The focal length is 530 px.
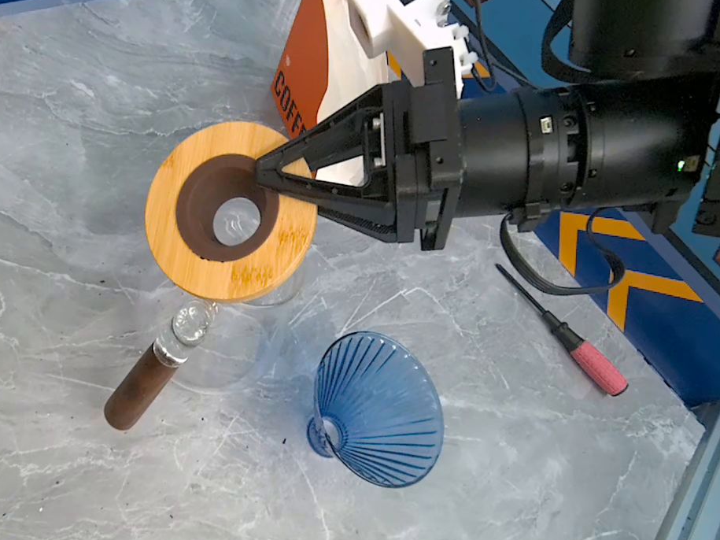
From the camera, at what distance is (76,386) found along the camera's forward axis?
1.076 ft

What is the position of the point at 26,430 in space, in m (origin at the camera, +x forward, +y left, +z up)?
(0.300, 0.213, -0.097)

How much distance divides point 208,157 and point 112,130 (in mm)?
201

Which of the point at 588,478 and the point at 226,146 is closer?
the point at 226,146

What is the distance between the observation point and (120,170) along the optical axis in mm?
425

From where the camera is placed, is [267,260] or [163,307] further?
[163,307]

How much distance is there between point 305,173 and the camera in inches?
11.73

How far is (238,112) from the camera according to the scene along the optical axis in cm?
52.9

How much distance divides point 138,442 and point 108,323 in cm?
8.6

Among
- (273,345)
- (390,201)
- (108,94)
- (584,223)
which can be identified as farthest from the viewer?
(584,223)

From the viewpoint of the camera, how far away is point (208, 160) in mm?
299

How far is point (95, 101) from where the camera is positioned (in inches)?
17.57

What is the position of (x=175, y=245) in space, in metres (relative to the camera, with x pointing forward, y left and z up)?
(0.283, 0.105, 0.013)

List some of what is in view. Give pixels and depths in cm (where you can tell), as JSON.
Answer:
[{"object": "wooden ring", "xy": [224, 284]}, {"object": "blue dripper", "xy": [378, 409], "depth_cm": 37.8}]

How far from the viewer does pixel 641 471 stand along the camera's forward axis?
0.57m

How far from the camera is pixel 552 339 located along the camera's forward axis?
23.52 inches

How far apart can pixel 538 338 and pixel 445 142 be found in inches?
15.04

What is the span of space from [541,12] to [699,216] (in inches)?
18.35
